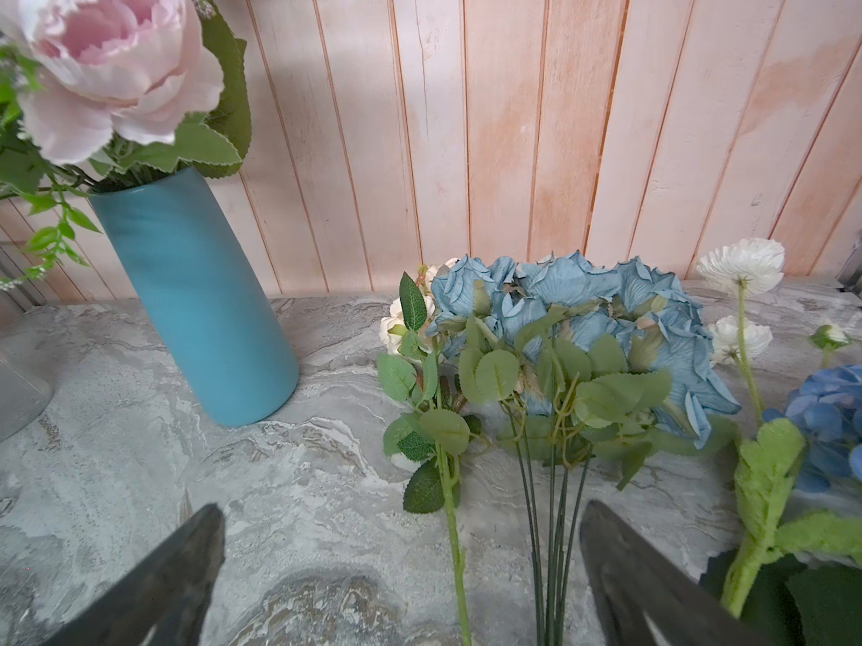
Q: If a crop mistakenly cut the thin green flower stem @ x=745, y=362 out of the photo, which half was removed, right or left?
A: right
Q: Mirror this picture across its horizontal midline: is the thin green flower stem @ x=745, y=362 now right or left of centre?
A: right
